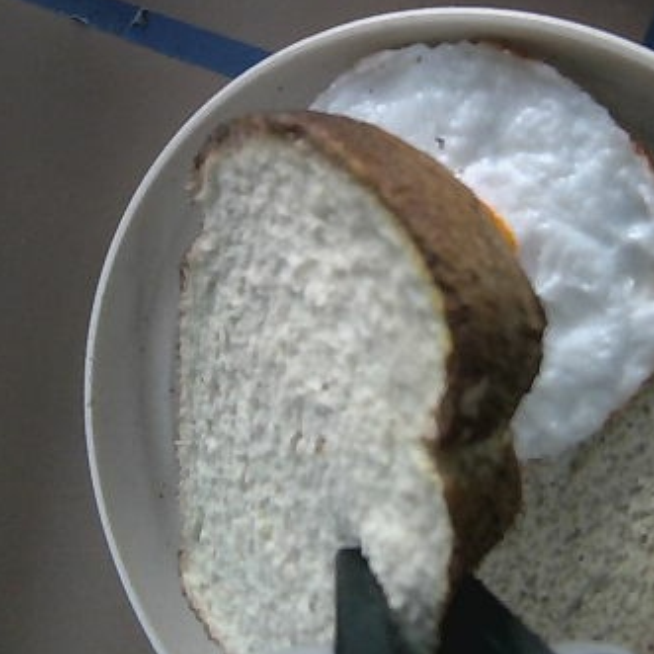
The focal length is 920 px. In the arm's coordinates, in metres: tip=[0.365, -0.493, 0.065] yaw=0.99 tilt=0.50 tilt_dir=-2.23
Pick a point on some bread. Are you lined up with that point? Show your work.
Bread: at (362, 317)
Going straight down, the gripper lands at: (501, 521)
Offset right in the image ≈ 0.003 m
Offset up in the image ≈ 0.054 m
Image right, in the arm's axes = (cos(yaw), sin(yaw)) = (cos(0.99), sin(0.99)) = (0.549, 0.836)
Image up, in the arm's axes = (-sin(yaw), cos(yaw)) = (-0.836, 0.549)
Move = offset right × image right + offset up × image up = 0.003 × (0.549, 0.836) + 0.054 × (-0.836, 0.549) = (-0.043, 0.032) m
Goal = tip + move = (0.365, -0.493) + (-0.043, 0.032) = (0.322, -0.461) m
Length of the move = √((-0.043)² + 0.032²) = 0.054 m
Lined up (within 0.02 m)? 0.054 ≥ 0.02, so no
